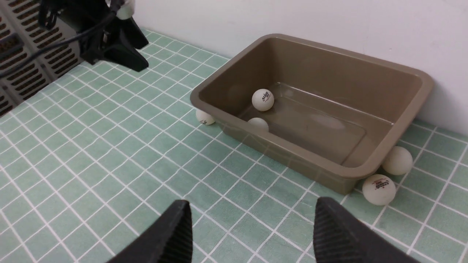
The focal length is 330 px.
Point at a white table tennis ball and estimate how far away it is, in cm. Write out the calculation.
Position in the image: (379, 190)
Edges: (368, 200), (389, 179)
Apparent size = √((389 - 368)² + (200 - 179)²) = 30 px
Actual size ≈ 3.9 cm
Distance = focal length · actual size / apparent size = 330 · 3.9 / 30 = 42.9 cm
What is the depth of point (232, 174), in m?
0.521
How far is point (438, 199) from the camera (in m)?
0.436
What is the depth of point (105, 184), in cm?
55.0
